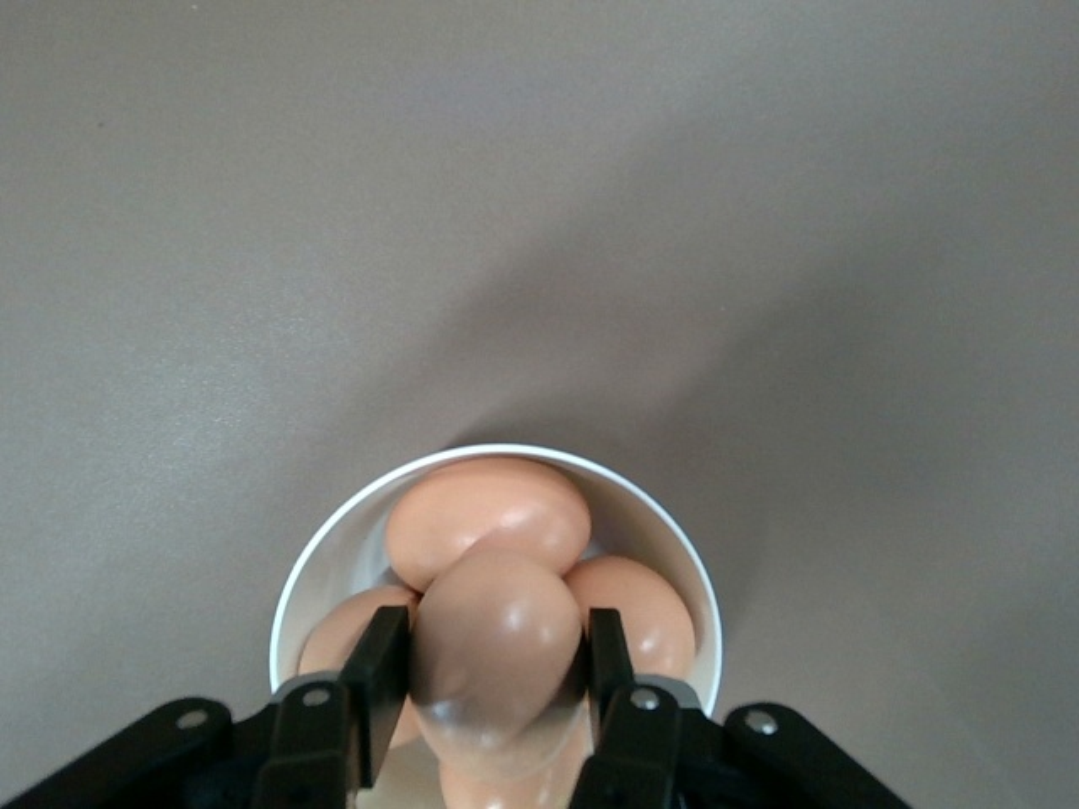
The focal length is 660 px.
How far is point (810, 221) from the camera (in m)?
0.21
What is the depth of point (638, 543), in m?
0.19
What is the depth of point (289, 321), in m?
0.20
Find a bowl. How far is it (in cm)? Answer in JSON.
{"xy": [343, 560], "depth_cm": 18.2}
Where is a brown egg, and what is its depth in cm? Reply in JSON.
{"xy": [515, 504], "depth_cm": 17.1}
